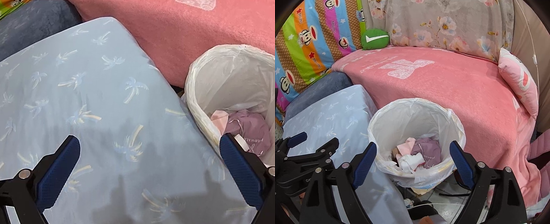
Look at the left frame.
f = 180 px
Comparing how far the light blue palm-print cushion seen at 66,98 and the dark blue cushion seen at 11,35 are from the camera, the farther is the dark blue cushion.
The camera's distance to the purple wrapper seen at 251,126 comes out to 0.344 metres.
The spot at pixel 150,146 sits 0.230 metres from the camera.
